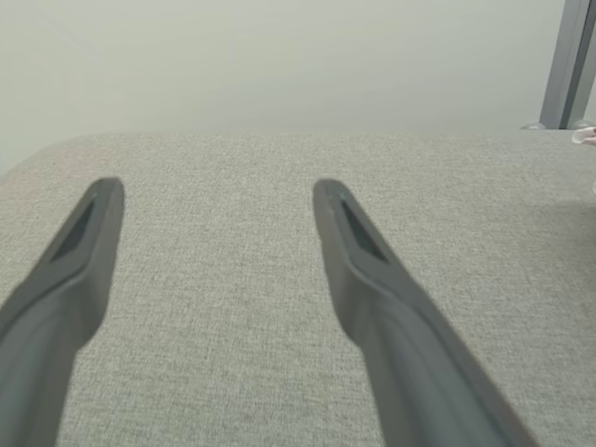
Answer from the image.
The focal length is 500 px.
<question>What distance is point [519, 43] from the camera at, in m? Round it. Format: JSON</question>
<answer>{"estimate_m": 0.70}</answer>
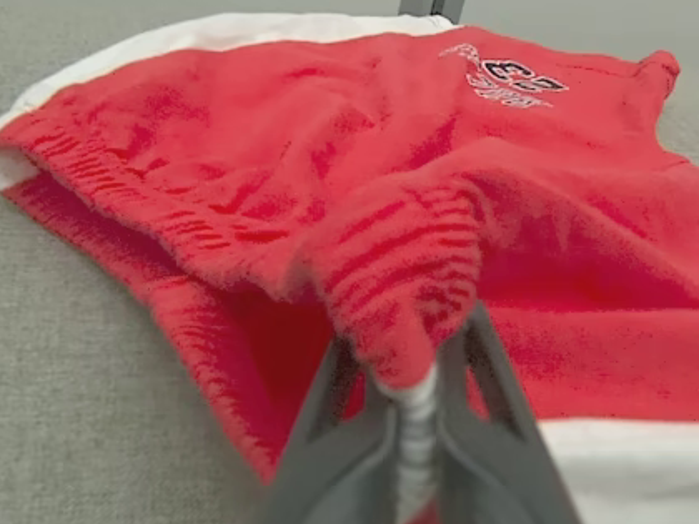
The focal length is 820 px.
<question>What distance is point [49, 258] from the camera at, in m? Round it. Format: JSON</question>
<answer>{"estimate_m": 0.23}</answer>
